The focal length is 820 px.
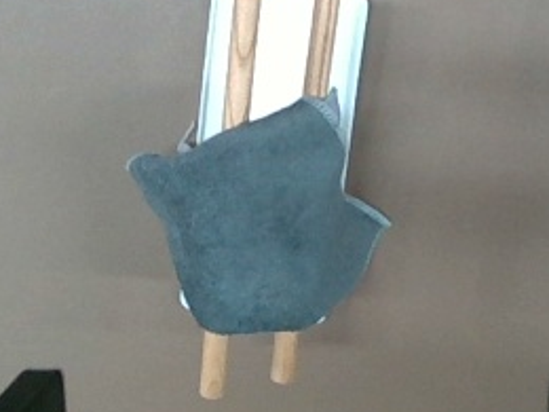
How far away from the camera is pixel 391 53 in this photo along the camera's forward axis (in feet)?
1.81

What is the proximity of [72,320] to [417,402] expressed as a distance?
10.07 inches

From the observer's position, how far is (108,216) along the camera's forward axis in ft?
1.95

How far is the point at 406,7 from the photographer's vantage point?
0.54 meters

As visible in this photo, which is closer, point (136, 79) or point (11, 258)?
point (136, 79)

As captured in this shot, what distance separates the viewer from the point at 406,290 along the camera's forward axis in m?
0.59

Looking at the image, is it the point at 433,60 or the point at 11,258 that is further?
the point at 11,258

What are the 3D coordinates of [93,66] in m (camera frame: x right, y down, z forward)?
(-0.123, -0.097, 0.570)

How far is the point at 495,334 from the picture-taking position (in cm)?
59.5

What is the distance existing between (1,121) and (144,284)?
0.15 metres

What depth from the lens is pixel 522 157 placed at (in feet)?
1.85

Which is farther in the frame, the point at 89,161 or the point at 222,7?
the point at 89,161

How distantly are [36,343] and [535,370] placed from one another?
14.22 inches

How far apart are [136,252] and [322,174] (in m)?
0.18

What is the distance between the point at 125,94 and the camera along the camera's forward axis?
57.3 centimetres

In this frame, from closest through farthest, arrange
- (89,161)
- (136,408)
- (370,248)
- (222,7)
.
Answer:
(222,7) → (370,248) → (89,161) → (136,408)

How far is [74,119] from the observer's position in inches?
22.83

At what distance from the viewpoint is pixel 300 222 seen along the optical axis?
0.47m

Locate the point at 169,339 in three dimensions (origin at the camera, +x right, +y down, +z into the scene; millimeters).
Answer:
(-73, 94, 614)

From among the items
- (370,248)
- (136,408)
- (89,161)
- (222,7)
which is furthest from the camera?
(136,408)

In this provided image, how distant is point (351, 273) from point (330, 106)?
0.378ft

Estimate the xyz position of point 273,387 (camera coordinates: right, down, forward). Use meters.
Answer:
(0.001, 0.130, 0.617)

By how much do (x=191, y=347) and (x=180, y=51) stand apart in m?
0.21
